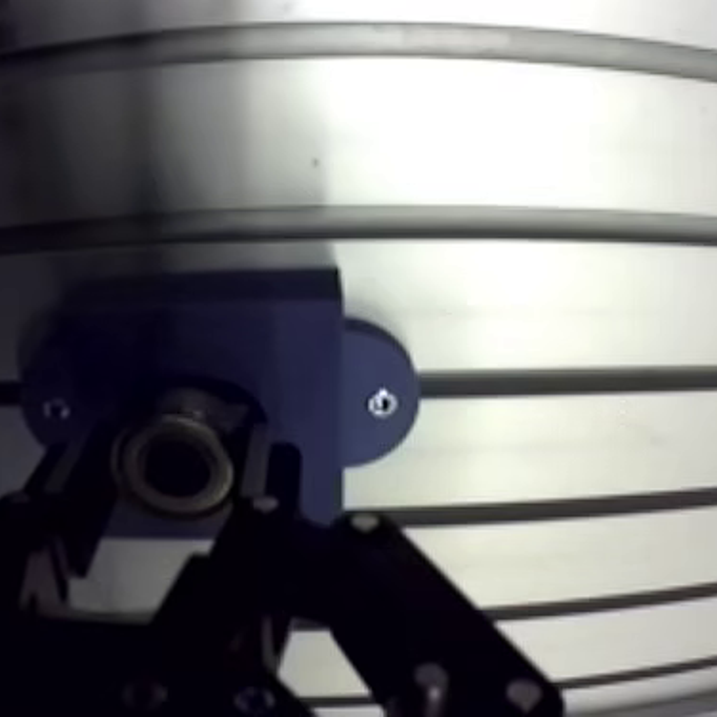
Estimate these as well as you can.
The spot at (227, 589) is 11.3 centimetres above the table.
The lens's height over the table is 19.2 centimetres.
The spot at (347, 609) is 10.1 centimetres above the table.
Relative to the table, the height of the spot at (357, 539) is 9.5 centimetres.
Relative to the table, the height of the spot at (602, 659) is 0.0 centimetres.
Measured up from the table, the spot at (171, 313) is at 2.3 centimetres.
